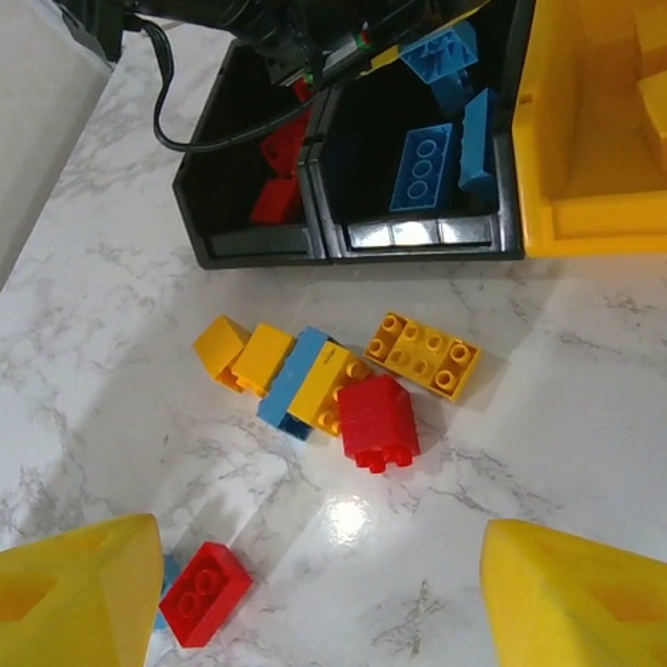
Prompt: Could you work out the distance between the blue brick at (447, 51) and the yellow brick at (269, 346)? Answer in inches. Round it. Spell it out.
Response: eight inches

Prompt: distance camera the blue brick at (447, 51)
Answer in inches. Round it. Spell it out.
Response: thirteen inches

Prompt: How far from the camera would you say the yellow brick at (269, 346) is? Answer in inches. Round it. Spell it out.
Response: fourteen inches

